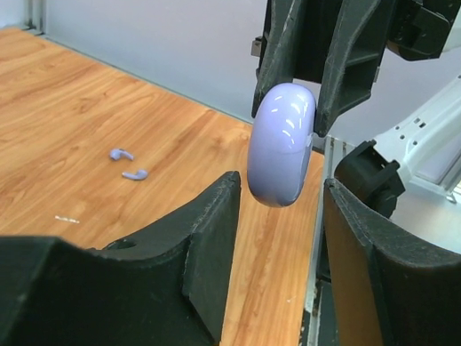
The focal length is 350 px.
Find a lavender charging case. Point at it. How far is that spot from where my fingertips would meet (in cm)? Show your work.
Where the fingertips would meet: at (279, 182), depth ~ 14.9 cm
Lavender charging case: at (282, 132), depth ~ 11.7 cm
Forward = object depth - fingertip depth = 11.7 - 14.9 = -3.2 cm
Right of the fingertips ~ 0.1 cm
Down from the fingertips ~ -2.1 cm
Straight-line distance = sqrt(forward**2 + right**2 + down**2) = sqrt((-3.2)**2 + 0.1**2 + (-2.1)**2) = 3.8 cm
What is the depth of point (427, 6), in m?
0.28
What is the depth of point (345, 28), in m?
0.15
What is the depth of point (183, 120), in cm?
65.3
